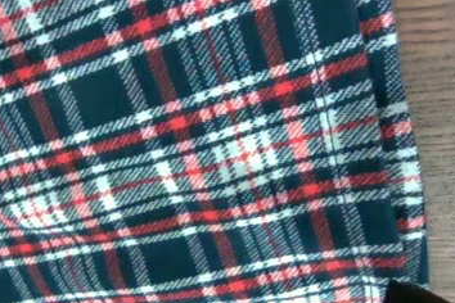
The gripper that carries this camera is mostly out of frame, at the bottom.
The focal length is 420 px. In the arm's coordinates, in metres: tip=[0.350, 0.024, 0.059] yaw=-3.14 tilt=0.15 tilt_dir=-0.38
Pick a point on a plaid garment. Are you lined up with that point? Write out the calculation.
Plaid garment: at (97, 114)
Where the gripper would land: (217, 175)
Gap right in the picture ~ -0.045 m
Gap up in the picture ~ 0.021 m
Picture right, in the arm's axes = (cos(yaw), sin(yaw)) = (cos(-3.14), sin(-3.14)) = (-1.000, -0.002)
Picture up, in the arm's axes = (-sin(yaw), cos(yaw)) = (0.002, -1.000)
Move = gap right * picture right + gap up * picture up = -0.045 * (-1.000, -0.002) + 0.021 * (0.002, -1.000) = (0.045, -0.021) m
New position = tip + move = (0.350, 0.024) + (0.045, -0.021) = (0.395, 0.003) m
Length of the move = sqrt(0.045**2 + (-0.021)**2) = 0.050 m
Lined up (within 0.02 m)? 0.050 >= 0.02, so no
